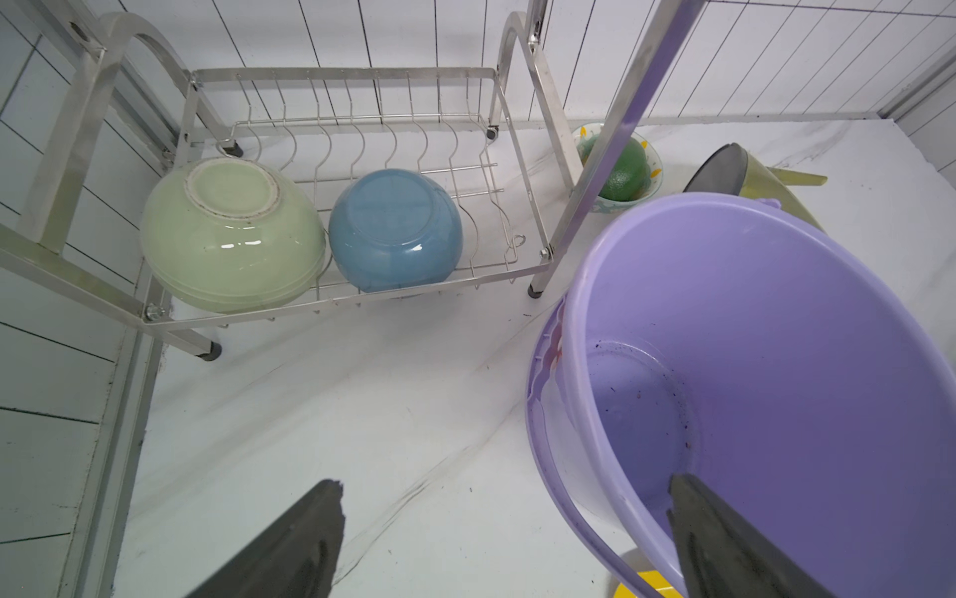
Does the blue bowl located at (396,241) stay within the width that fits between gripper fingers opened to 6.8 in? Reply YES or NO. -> YES.
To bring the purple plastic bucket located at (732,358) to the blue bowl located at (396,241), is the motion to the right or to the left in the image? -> Left.
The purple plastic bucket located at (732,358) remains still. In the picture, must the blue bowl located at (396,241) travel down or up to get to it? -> Down.
